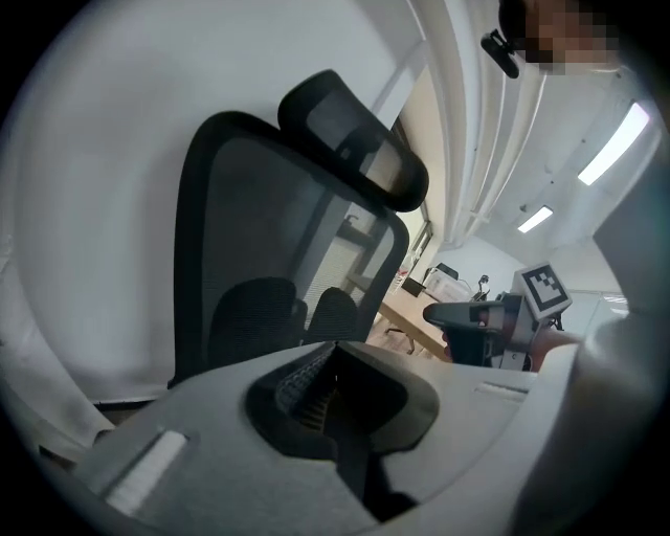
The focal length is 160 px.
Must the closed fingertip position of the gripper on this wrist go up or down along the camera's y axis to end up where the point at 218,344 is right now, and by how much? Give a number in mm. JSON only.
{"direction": "down", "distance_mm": 79}

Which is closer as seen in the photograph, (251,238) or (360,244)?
(251,238)

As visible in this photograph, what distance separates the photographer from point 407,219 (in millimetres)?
1971

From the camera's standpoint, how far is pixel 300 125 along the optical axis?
0.652ft

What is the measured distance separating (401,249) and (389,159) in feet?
0.808

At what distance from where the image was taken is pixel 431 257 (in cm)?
341.9

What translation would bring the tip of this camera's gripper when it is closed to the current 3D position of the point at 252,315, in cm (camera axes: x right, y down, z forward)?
(-14.4, 3.0, 13.2)

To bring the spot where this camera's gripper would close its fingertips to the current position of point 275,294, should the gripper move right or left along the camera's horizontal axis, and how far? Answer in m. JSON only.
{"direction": "left", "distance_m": 0.108}

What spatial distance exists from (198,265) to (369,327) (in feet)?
1.378

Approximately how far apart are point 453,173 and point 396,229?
1.705m

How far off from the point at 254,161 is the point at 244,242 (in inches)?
4.92

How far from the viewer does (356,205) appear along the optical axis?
0.329 m

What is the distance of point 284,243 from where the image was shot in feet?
0.835

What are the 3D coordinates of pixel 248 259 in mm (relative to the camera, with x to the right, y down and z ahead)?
(-130, -11, 224)

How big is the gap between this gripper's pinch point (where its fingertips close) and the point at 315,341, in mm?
253

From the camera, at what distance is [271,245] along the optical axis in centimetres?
24.2

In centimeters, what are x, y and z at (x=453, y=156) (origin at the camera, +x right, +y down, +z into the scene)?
(113.0, -103.3, 109.4)

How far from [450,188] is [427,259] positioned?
7.074 feet

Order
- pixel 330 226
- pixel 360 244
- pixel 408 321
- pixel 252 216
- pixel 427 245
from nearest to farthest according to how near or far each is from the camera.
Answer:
pixel 252 216 → pixel 330 226 → pixel 360 244 → pixel 408 321 → pixel 427 245

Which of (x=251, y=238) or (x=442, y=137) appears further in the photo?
(x=442, y=137)

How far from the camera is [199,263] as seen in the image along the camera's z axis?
18.4 centimetres

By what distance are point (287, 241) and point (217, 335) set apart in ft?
0.645

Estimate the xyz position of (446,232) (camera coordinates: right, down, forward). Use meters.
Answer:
(2.567, -0.755, 3.113)

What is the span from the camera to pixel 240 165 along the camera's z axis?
18.9 cm

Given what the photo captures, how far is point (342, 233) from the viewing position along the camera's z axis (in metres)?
0.321

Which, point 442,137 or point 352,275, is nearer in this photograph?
point 352,275

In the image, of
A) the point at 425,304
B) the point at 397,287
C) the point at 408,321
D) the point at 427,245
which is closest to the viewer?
the point at 408,321
